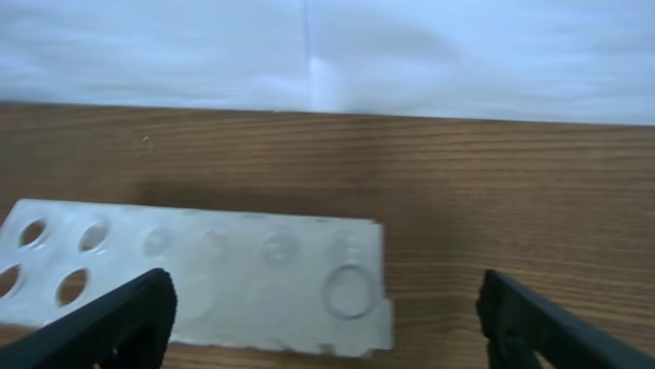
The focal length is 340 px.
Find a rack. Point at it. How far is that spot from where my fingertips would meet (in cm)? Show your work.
Where the fingertips would meet: at (329, 287), depth ≈ 9.8 cm
Rack: at (194, 277), depth ≈ 14.7 cm
Forward = object depth - fingertip depth = 14.7 - 9.8 = 4.9 cm
Right of the fingertips ≈ -5.9 cm
Down from the fingertips ≈ 1.0 cm
Total distance = √(forward² + right² + down²) = √(4.9² + (-5.9)² + 1.0²) = 7.7 cm
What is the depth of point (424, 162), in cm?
28.2
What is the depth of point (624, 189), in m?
0.266
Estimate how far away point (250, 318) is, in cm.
14.1
